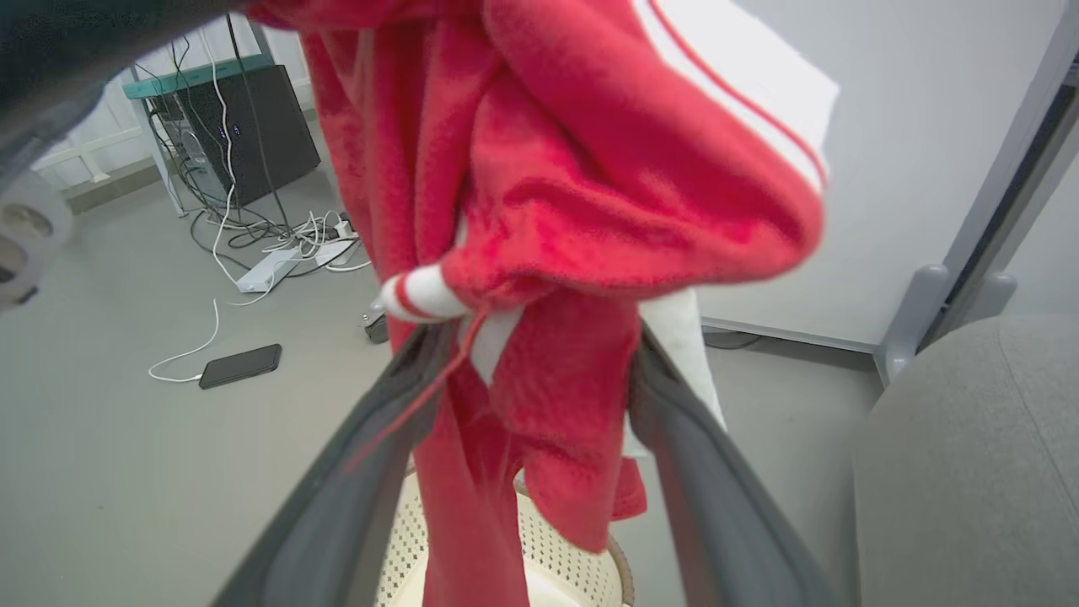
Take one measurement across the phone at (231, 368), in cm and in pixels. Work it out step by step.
Actual size ≈ 16.8 cm
Endpoints: (202, 376), (280, 356)
Apparent size = √((280 − 202)² + (376 − 356)²) = 81 px
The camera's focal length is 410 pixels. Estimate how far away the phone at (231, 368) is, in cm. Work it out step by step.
Distance from the camera = focal length × actual size / apparent size = 410 × 16.8 / 81 = 85.0 cm
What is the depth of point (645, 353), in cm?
8.8
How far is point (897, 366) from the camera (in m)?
0.62
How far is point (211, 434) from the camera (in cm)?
73.8
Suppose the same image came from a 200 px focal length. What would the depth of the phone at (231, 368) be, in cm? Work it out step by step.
Distance from the camera = focal length × actual size / apparent size = 200 × 16.8 / 81 = 41.5 cm
